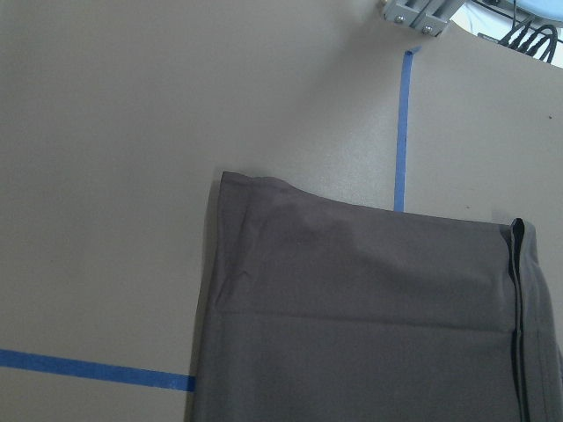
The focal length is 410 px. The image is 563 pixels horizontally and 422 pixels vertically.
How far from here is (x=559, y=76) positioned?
48.4 centimetres

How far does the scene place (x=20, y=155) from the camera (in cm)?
29.9

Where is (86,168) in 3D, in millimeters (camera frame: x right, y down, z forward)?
(-147, -34, 308)

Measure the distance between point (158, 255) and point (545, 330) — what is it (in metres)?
0.35

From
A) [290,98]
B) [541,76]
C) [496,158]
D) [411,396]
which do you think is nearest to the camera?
[411,396]

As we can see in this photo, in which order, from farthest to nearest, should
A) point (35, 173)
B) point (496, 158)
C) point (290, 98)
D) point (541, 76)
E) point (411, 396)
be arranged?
1. point (541, 76)
2. point (496, 158)
3. point (290, 98)
4. point (411, 396)
5. point (35, 173)

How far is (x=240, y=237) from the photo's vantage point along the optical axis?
324mm

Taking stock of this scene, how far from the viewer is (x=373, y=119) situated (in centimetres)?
39.3

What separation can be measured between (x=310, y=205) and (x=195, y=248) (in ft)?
0.34

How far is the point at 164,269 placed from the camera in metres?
0.30

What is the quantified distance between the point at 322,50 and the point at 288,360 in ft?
0.94

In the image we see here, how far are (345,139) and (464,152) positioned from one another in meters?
0.13

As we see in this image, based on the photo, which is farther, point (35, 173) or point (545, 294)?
point (545, 294)

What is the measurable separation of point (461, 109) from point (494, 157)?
6.1cm

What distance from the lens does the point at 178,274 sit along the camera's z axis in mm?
304

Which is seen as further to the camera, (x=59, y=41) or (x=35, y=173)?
(x=59, y=41)

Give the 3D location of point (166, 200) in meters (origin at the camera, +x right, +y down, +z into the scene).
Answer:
(-0.089, -0.010, 0.318)

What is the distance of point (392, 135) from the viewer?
0.39 m

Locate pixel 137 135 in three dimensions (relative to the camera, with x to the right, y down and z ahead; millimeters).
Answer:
(-115, -62, 326)

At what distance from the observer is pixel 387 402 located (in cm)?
31.9

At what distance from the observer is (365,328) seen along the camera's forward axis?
13.04 inches

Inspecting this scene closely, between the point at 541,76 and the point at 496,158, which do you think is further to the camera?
the point at 541,76

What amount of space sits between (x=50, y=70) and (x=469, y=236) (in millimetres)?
388
